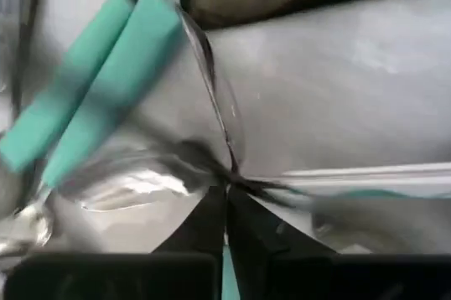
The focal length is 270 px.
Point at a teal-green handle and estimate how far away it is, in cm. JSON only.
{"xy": [41, 123], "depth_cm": 13.2}
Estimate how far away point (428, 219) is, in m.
0.103
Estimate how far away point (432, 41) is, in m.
0.082
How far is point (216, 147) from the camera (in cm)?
11.9
